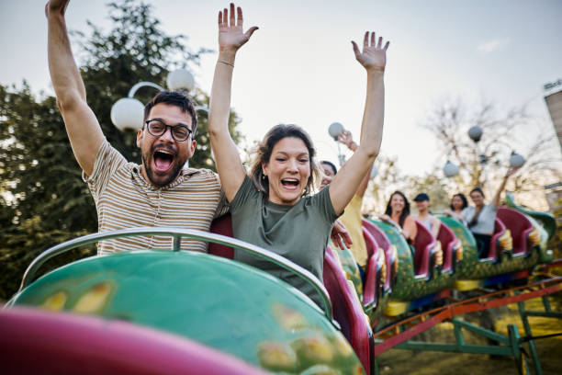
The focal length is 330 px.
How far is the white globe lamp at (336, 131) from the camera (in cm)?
488.7
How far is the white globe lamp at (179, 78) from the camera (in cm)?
398.8
